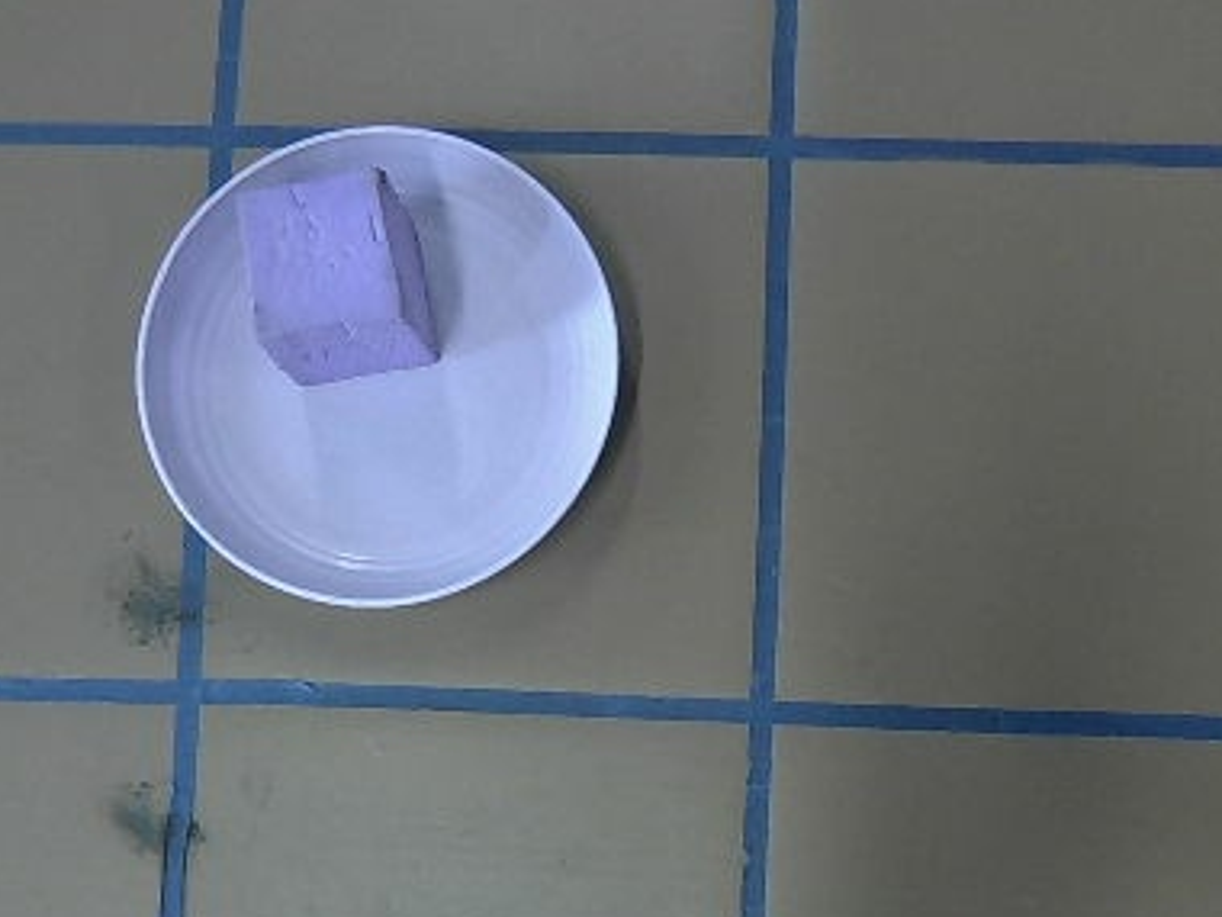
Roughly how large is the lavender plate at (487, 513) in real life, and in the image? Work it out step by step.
Actual size ≈ 19.8 cm
Edges: (136, 366), (619, 366)
Apparent size = 619 - 136 = 483 px
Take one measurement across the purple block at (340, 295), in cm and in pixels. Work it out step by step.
Actual size ≈ 8.2 cm
Edges: (317, 171), (356, 376)
Apparent size = √((356 - 317)² + (376 - 171)²) = 209 px
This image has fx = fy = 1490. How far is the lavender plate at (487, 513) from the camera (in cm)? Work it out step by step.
Distance = focal length · actual size / apparent size = 1490 · 19.8 / 483 = 61.1 cm
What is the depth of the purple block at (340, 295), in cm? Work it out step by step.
Distance = focal length · actual size / apparent size = 1490 · 8.2 / 209 = 58.5 cm
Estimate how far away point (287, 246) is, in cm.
57.2
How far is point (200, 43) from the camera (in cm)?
64.6
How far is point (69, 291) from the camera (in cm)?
64.1
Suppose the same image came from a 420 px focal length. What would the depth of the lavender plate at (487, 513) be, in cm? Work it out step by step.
Distance = focal length · actual size / apparent size = 420 · 19.8 / 483 = 17.2 cm
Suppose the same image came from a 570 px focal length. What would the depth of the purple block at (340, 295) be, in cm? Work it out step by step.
Distance = focal length · actual size / apparent size = 570 · 8.2 / 209 = 22.4 cm
